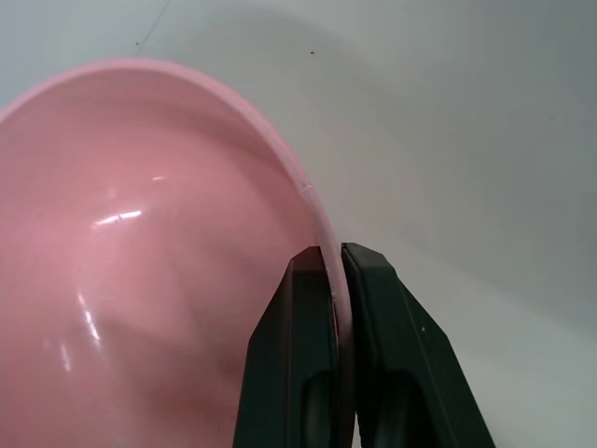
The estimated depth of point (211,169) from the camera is 118 mm.
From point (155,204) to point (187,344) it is 50 mm.
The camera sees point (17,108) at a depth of 94 mm.
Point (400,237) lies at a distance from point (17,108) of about 120 mm.
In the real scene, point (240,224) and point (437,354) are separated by 74 mm, point to point.
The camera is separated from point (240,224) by 119 mm.
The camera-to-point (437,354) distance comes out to 62 mm.
